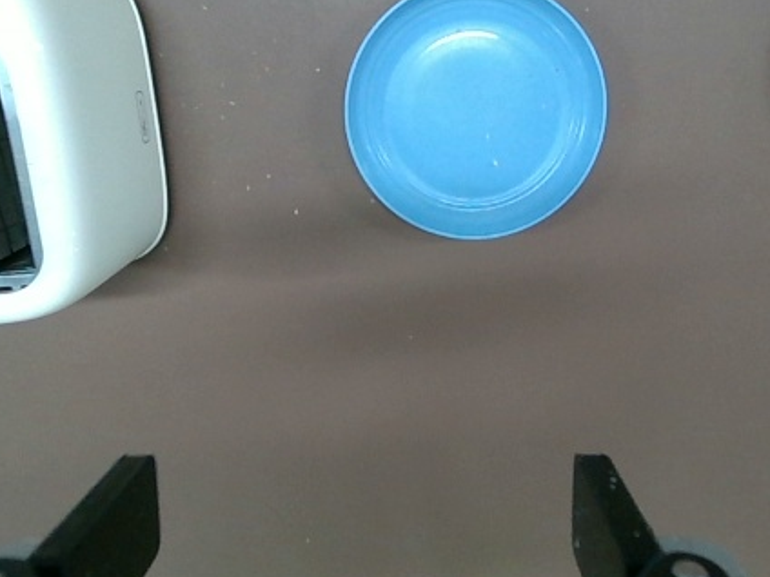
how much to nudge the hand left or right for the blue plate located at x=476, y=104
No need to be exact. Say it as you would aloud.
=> six centimetres right
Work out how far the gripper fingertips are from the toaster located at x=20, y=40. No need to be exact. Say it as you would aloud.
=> thirty-four centimetres
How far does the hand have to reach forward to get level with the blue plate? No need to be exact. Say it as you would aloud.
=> thirty-nine centimetres
